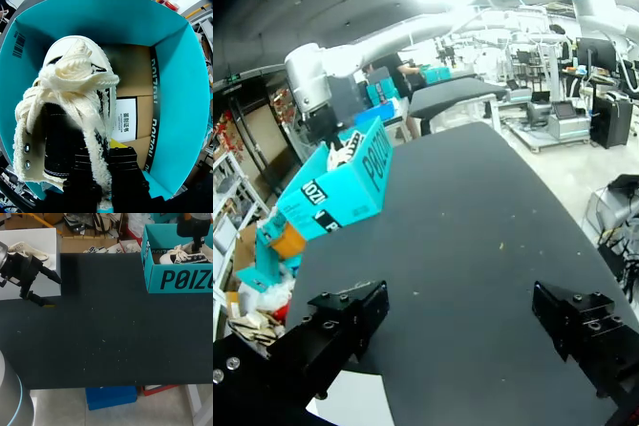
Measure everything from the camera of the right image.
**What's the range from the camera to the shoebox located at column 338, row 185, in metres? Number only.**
0.443

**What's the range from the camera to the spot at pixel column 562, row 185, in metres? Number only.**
1.293

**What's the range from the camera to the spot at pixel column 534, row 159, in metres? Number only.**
1.633

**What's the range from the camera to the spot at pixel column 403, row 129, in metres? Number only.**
1.397

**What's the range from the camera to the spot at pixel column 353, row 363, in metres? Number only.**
0.258

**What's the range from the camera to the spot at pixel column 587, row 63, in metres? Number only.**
1.138

